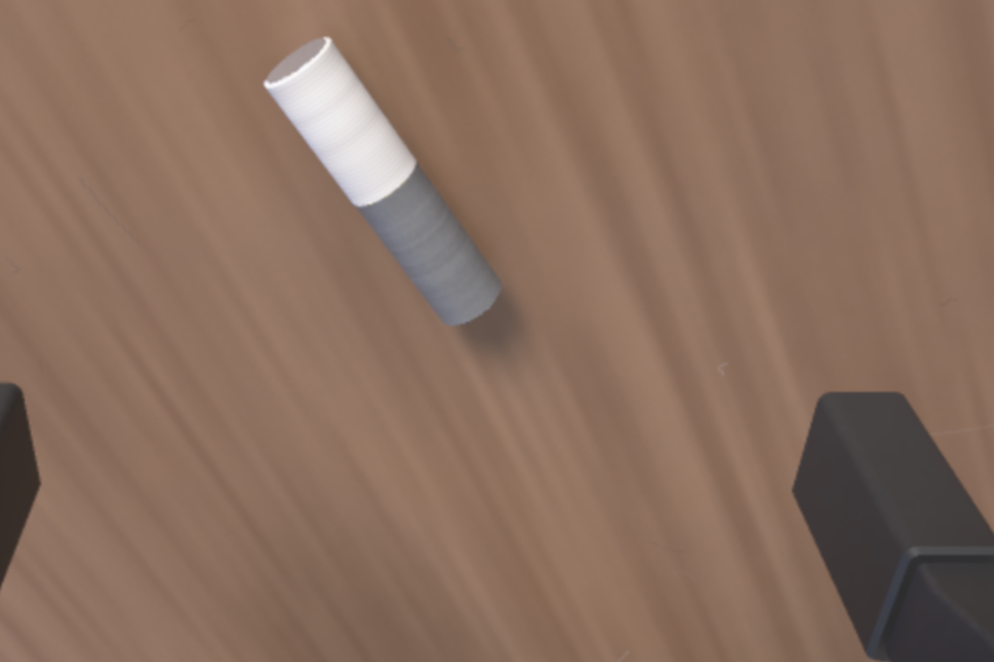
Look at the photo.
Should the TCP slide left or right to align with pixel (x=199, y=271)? left
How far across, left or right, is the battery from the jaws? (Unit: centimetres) left by 0.4 cm
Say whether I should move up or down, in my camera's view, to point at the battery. up
